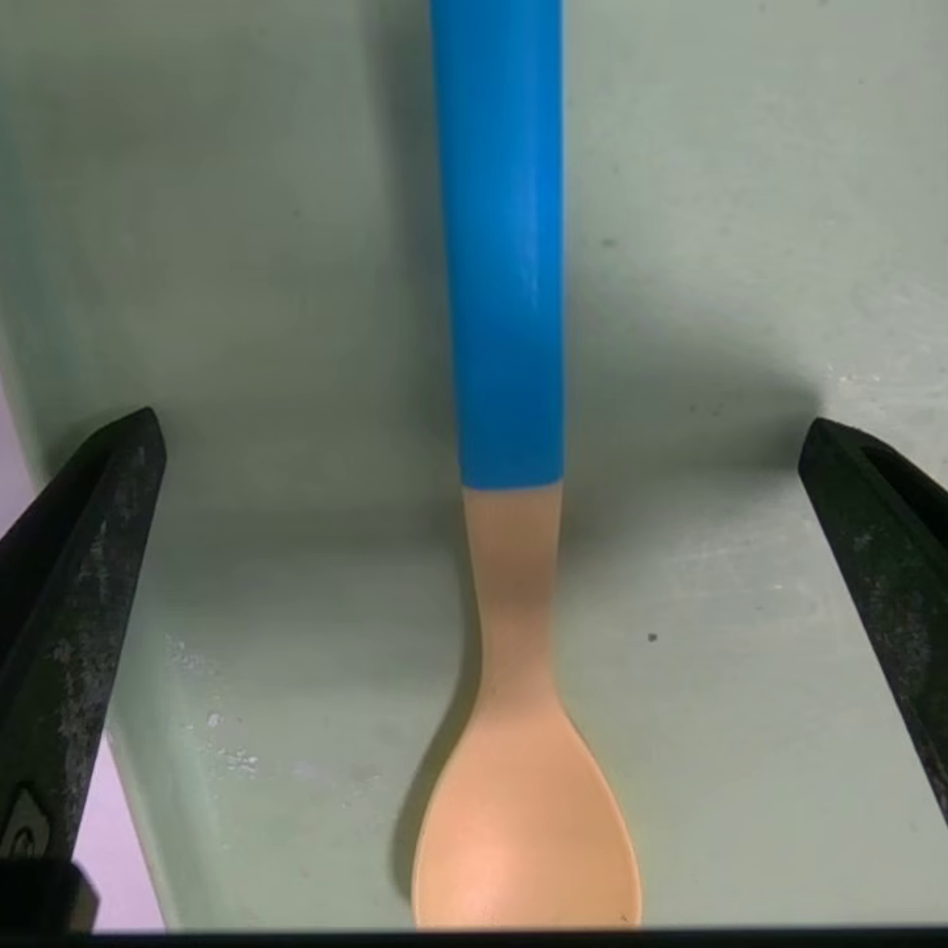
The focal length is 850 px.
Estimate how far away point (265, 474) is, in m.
0.129
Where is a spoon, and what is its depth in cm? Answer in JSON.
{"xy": [524, 844], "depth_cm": 15.0}
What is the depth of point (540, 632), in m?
0.132
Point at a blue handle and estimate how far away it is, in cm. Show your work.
Location: (500, 406)
Edge pixels: (446, 245), (562, 243)
Size in the image = sqrt((562 - 446)^2 + (245 - 243)^2) = 116 px
Actual size ≈ 1.4 cm
Distance = focal length * actual size / size in the image = 850 * 1.4 / 116 = 10.3 cm
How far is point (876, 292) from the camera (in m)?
0.118
